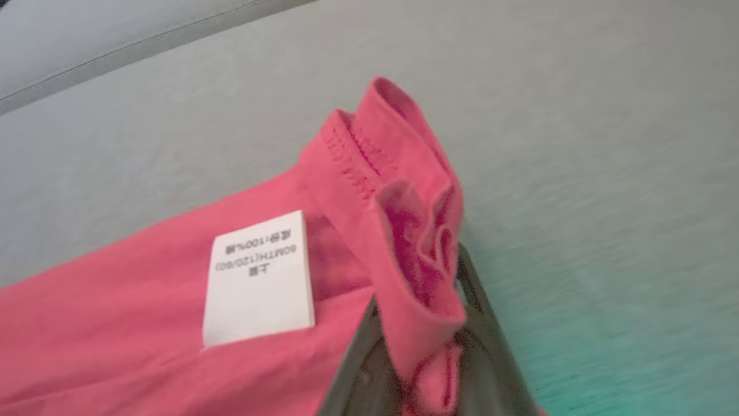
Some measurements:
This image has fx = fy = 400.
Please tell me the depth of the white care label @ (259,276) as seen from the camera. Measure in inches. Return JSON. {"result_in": 4.9}
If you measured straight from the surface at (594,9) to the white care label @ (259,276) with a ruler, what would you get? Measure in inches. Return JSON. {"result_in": 8.7}
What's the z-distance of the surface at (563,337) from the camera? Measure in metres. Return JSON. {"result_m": 0.107}
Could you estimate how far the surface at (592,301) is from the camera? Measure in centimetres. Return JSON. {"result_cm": 11.1}
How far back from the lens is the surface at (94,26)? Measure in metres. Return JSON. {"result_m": 0.520}
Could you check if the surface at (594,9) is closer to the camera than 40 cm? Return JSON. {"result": true}
